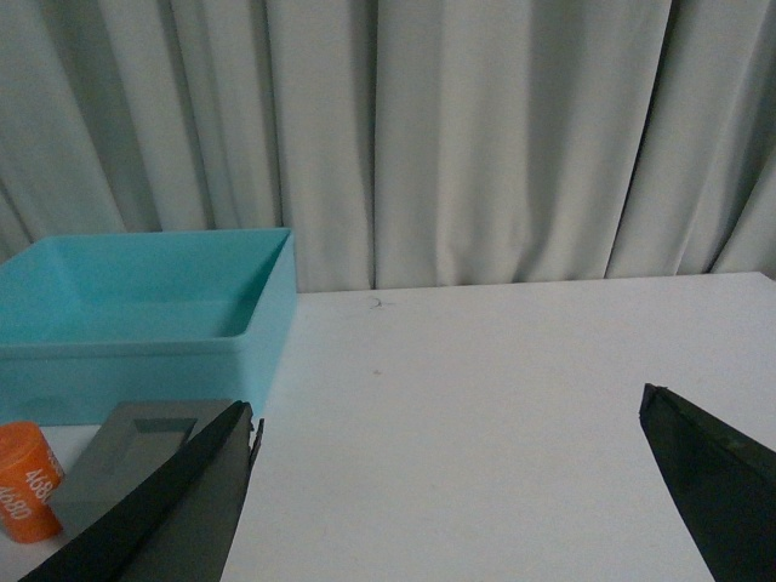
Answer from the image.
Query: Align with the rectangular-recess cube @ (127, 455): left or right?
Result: left
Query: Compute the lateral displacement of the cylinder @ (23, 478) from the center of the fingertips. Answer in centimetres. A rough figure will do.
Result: 26 left
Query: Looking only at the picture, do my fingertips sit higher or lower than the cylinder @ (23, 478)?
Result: higher
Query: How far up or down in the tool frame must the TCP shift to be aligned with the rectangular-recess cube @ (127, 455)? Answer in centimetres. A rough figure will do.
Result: 20 down
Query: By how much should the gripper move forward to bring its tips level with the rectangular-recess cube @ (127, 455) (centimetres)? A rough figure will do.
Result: 16
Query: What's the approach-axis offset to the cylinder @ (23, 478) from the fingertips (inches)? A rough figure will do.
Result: 6
